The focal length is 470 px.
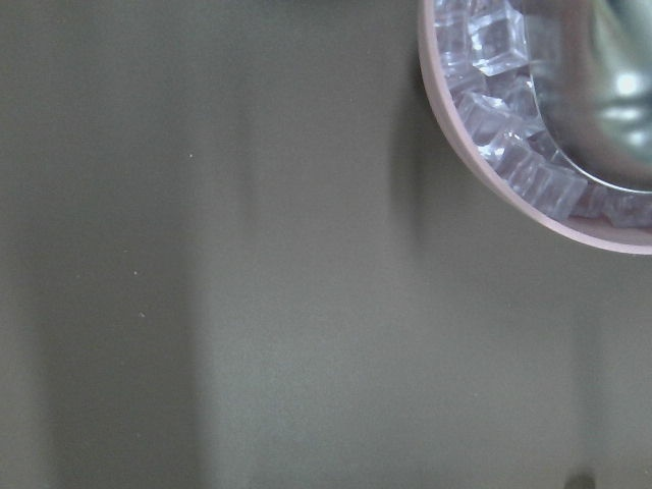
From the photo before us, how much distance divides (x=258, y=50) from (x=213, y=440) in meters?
0.23

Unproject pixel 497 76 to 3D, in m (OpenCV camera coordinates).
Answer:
(0.080, -0.078, 0.220)

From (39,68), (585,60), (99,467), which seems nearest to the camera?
(585,60)

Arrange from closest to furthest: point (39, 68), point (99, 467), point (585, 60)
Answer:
point (585, 60)
point (39, 68)
point (99, 467)

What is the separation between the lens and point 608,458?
12.37 inches

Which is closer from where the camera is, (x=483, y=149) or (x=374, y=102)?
(x=483, y=149)

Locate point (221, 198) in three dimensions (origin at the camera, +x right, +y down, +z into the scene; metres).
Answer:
(-0.061, -0.026, 0.272)

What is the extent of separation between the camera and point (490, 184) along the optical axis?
0.20 metres

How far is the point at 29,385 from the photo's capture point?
27.6 cm

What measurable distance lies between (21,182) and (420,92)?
0.23 meters

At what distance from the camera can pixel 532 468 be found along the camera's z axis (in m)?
0.31

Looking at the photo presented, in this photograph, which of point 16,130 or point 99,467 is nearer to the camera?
point 16,130

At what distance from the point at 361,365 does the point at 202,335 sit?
0.10m

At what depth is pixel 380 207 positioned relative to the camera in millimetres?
281

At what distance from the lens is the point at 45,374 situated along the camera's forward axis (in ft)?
0.91

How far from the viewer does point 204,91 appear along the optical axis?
0.26 meters

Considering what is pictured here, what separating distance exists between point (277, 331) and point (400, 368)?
80 millimetres

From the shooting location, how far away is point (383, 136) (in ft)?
0.90

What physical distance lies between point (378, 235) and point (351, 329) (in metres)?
0.06

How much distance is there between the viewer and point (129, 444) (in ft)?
0.94

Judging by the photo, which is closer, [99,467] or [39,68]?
[39,68]

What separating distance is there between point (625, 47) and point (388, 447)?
0.25m

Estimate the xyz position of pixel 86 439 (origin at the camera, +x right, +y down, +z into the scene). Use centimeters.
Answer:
(-14.5, 11.9, 28.3)
